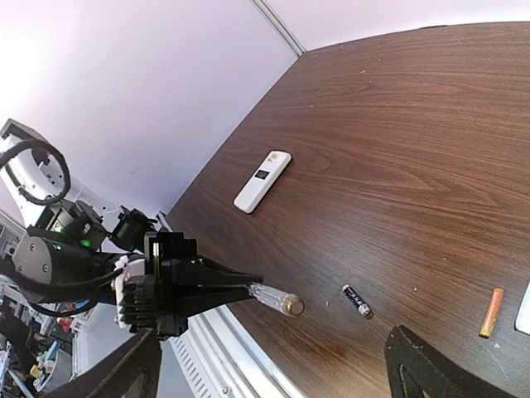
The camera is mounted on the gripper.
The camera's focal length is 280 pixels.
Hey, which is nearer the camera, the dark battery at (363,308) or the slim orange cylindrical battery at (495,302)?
the slim orange cylindrical battery
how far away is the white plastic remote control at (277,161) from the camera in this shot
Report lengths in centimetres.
51.7 cm
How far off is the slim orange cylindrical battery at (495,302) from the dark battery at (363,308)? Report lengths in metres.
0.131 m
